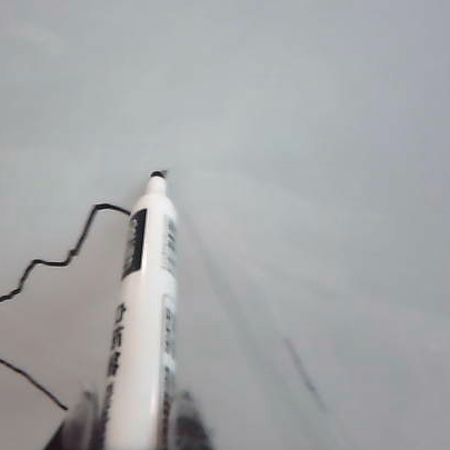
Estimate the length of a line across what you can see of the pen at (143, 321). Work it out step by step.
Real size ~ 1.3 cm
Edges: (116, 320), (174, 324)
Size in pixels = sqrt((174 - 116)**2 + (324 - 320)**2) = 58 px
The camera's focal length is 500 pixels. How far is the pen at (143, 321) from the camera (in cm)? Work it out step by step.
Depth = focal length * real size / size in pixels = 500 * 1.3 / 58 = 11.2 cm
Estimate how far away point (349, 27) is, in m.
0.15
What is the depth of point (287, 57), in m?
0.16
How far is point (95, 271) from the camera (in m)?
0.21
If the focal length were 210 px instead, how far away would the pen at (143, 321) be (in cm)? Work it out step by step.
Depth = focal length * real size / size in pixels = 210 * 1.3 / 58 = 4.7 cm
